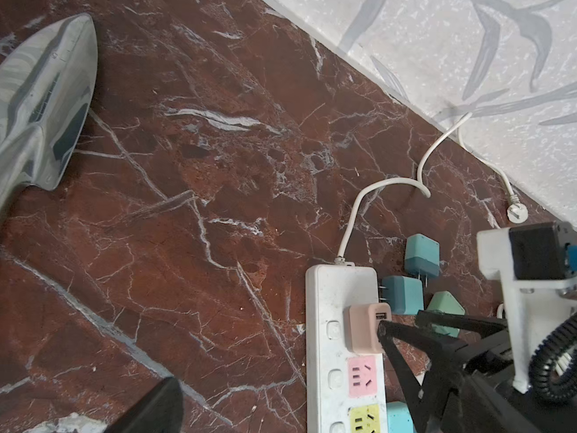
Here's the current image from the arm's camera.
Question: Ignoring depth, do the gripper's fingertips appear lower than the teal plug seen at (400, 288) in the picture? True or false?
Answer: true

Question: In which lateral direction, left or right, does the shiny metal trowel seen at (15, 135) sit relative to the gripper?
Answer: left

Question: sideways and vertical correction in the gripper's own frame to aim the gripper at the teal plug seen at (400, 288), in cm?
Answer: right 9.5 cm, down 13.5 cm

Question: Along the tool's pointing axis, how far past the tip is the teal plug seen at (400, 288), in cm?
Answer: 22.2 cm

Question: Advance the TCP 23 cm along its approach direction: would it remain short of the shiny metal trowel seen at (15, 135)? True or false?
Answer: false

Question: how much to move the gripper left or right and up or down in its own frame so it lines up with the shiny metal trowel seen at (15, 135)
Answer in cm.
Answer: left 23.8 cm, up 4.2 cm

